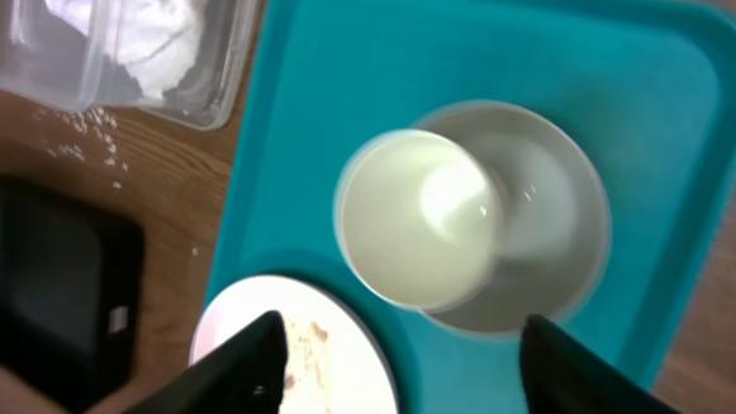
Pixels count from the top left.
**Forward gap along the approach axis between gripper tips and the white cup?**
8.5 cm

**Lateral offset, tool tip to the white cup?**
right 0.7 cm

